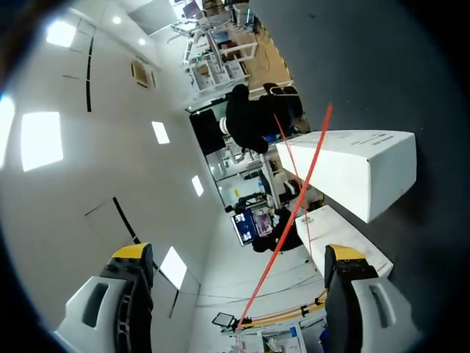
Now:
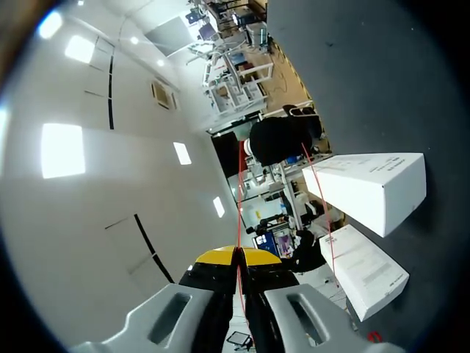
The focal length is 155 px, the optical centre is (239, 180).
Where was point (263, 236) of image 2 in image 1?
[241, 214]
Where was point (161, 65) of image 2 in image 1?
[142, 43]
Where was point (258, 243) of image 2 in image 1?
[237, 222]
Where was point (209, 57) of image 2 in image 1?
[191, 35]
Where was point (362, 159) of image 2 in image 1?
[343, 135]
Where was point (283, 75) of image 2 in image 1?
[266, 55]
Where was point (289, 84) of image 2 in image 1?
[272, 64]
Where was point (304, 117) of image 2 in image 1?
[285, 96]
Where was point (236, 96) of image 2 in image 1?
[217, 75]
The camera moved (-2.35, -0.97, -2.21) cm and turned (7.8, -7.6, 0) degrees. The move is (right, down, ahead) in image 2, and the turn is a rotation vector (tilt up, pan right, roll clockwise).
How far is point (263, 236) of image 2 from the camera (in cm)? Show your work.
Match in image 1: (241, 214)
Lens distortion: small
Corrected for the turn = (241, 214) rotated by (-7.8, 7.6, 0) degrees = (262, 237)
Disparity in x = 262 - 263 = -1 px, too small to triangulate
Depth by eye ≈ 237.5 cm
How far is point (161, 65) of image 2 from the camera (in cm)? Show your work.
Match in image 1: (142, 43)
Lens distortion: too large to triangulate
Depth by eye ≈ 336.8 cm
